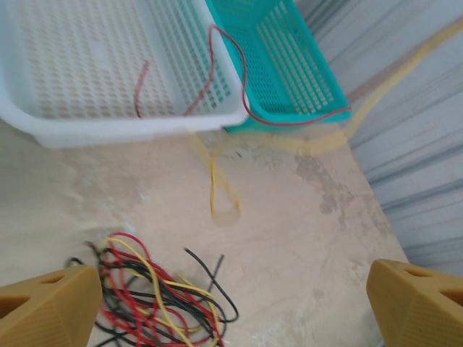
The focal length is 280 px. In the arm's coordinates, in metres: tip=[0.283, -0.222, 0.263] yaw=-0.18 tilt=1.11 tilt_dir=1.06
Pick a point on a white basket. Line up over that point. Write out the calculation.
White basket: pixel (74, 54)
Where the gripper would land: (91, 318)
Offset right in the image ≈ -0.101 m
Offset up in the image ≈ 0.302 m
Image right, in the arm's axes = (cos(yaw), sin(yaw)) = (cos(-0.18), sin(-0.18)) = (0.984, -0.179)
Image up, in the arm's axes = (-sin(yaw), cos(yaw)) = (0.179, 0.984)
Move = offset right × image right + offset up × image up = -0.101 × (0.984, -0.179) + 0.302 × (0.179, 0.984) = (-0.045, 0.315) m
Goal = tip + move = (0.283, -0.222) + (-0.045, 0.315) = (0.238, 0.093) m
Distance to move = √((-0.045)² + 0.315²) = 0.318 m
Lined up already (within 0.02 m)? 0.318 ≥ 0.02, so no
